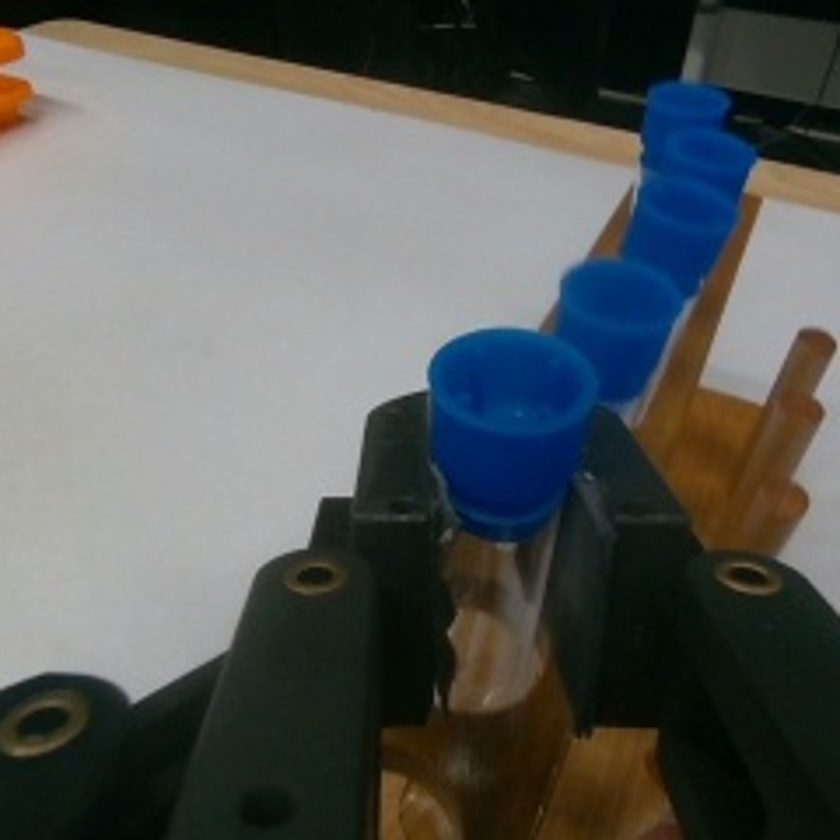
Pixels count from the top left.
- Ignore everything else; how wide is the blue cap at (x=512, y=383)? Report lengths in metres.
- 0.016 m
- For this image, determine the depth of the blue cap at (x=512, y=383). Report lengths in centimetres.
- 8.4 cm
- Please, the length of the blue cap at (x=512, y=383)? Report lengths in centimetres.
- 2.3 cm
